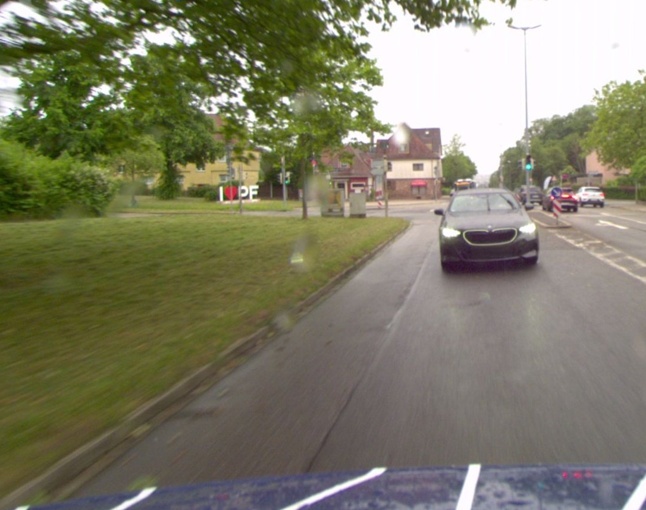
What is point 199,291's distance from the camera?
897 cm

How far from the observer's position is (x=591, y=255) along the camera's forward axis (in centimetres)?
1074

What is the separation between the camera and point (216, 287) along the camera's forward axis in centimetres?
924

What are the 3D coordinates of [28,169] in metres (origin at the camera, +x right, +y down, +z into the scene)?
(-10.28, -3.34, 23.71)

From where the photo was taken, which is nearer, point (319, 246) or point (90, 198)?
point (319, 246)

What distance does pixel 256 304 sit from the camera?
26.1 feet

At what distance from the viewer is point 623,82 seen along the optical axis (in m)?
37.3

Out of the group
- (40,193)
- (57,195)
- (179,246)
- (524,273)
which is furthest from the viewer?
(57,195)

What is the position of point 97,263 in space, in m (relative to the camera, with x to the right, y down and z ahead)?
(-3.85, 0.07, 11.57)

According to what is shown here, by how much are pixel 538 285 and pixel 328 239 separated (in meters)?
8.66

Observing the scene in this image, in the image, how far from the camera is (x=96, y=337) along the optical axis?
6.66 metres

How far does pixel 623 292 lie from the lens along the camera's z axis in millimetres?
7045

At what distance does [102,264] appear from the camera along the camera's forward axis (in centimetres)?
1148

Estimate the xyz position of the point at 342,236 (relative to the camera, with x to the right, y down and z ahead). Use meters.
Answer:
(0.78, -0.59, 17.45)

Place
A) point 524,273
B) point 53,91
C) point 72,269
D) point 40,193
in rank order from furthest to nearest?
point 53,91 → point 40,193 → point 72,269 → point 524,273

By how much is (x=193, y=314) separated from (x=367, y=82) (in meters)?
17.7

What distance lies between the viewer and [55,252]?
1265cm

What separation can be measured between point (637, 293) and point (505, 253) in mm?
3463

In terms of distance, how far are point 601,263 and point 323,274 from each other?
5.32 m

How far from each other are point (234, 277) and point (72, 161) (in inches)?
979

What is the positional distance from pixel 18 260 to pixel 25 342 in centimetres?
583

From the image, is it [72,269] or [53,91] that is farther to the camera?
[53,91]

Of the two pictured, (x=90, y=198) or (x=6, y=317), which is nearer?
(x=6, y=317)
